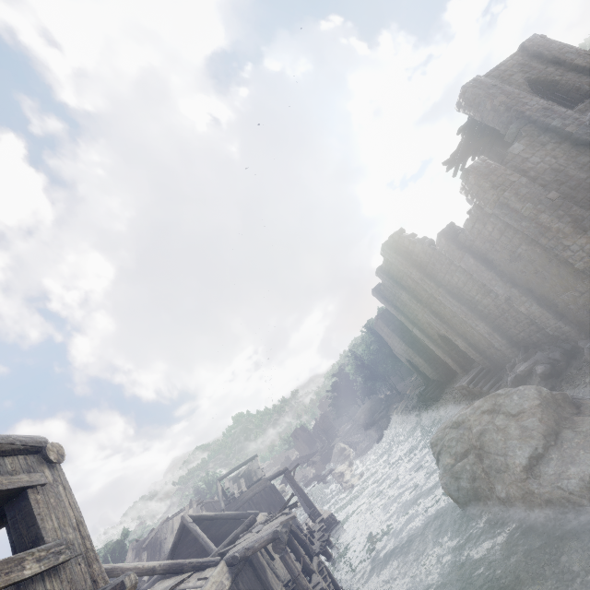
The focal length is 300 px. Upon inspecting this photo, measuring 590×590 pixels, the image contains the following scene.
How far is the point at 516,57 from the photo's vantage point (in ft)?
55.3

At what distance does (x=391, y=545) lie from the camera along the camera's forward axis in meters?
17.0

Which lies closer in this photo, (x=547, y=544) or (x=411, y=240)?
(x=547, y=544)

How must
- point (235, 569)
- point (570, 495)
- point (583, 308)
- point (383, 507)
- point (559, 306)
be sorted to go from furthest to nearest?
point (383, 507) → point (559, 306) → point (583, 308) → point (235, 569) → point (570, 495)

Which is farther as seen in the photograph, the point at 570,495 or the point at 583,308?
the point at 583,308

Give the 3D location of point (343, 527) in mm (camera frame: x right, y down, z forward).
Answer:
(4196, 20183, 25578)

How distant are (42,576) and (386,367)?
2077 inches

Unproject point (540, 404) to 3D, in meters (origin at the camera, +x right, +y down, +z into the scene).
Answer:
(9.17, 4.08, 11.01)

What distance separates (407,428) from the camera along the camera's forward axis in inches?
1425

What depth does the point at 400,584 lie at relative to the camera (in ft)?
44.2

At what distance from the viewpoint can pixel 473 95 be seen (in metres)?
16.0

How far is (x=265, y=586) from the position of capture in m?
13.7

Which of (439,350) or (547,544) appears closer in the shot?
(547,544)

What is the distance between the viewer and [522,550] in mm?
10086

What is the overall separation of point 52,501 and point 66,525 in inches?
18.2

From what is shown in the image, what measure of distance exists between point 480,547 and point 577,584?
14.5ft

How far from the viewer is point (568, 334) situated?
15.3 m

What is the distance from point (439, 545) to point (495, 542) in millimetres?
3318

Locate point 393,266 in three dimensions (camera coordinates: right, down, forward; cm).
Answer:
(874, -250, 2627)

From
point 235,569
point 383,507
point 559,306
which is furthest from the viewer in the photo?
point 383,507

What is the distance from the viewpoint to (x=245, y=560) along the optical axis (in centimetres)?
1380

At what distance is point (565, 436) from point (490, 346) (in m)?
13.2

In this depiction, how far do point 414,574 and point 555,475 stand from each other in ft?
27.1
